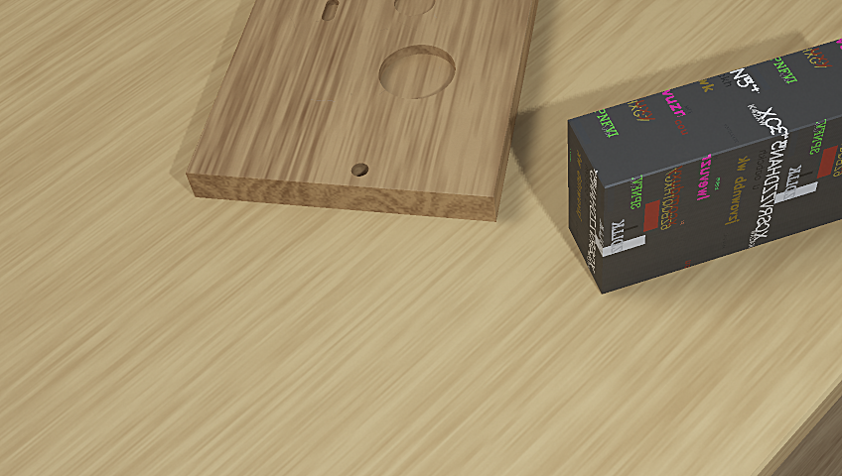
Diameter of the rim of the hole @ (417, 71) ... 4.9 centimetres
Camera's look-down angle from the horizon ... 52°
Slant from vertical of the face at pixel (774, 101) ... 90°
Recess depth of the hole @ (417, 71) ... 0.8 centimetres
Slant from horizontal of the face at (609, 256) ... 90°
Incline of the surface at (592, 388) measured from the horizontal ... 0°
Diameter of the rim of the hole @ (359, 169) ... 1.1 centimetres
